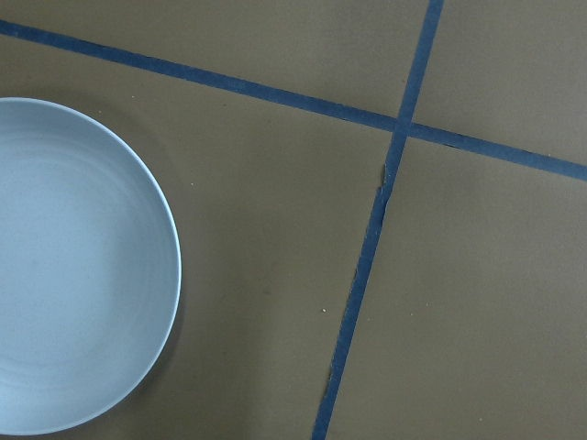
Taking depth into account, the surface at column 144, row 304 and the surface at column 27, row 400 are 0.107 m apart.
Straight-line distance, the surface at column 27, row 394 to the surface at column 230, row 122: 0.243 m.
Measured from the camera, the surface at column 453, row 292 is 0.306 m away.
